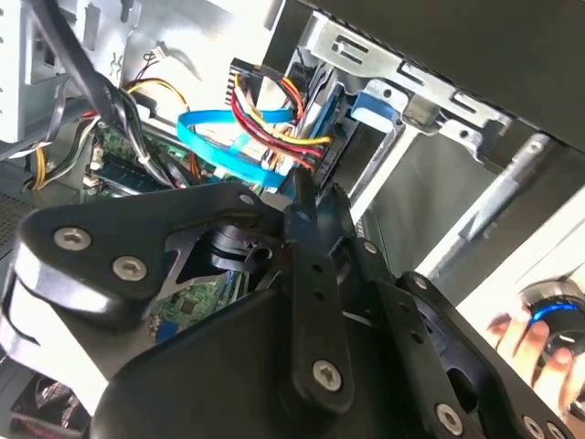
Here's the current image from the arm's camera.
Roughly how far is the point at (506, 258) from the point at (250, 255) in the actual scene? distance from the point at (506, 258) to the point at (250, 255) is roughly 115 millimetres
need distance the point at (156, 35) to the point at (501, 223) The point at (501, 223) lies at a distance from the point at (156, 35) of about 273 millimetres.
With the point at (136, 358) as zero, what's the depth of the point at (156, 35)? The depth of the point at (156, 35) exceeds that of the point at (136, 358) by 220 millimetres.
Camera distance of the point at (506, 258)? The estimated depth of the point at (506, 258) from the camera is 156 millimetres.
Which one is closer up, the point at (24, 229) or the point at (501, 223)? Between the point at (24, 229) and the point at (501, 223), the one closer to the camera is the point at (24, 229).
